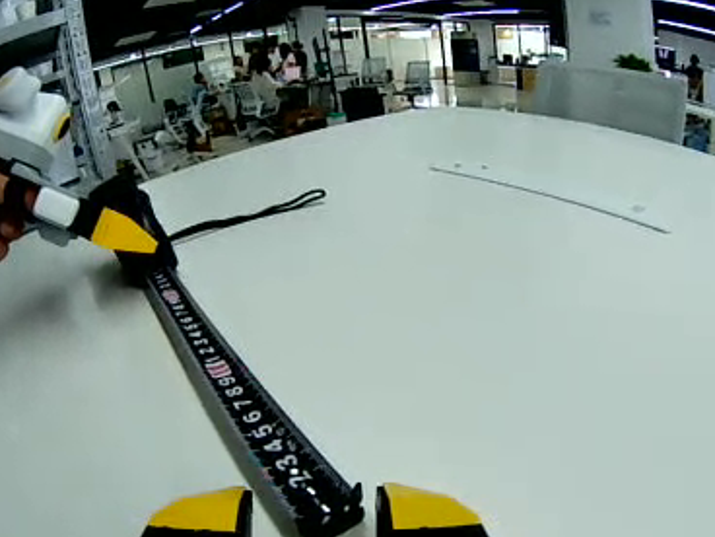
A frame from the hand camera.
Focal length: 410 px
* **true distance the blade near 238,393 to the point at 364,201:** 28.6 centimeters
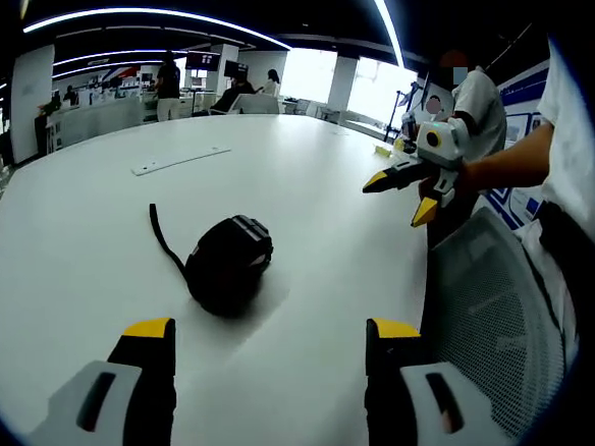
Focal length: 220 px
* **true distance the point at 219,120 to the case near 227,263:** 108.3 centimeters
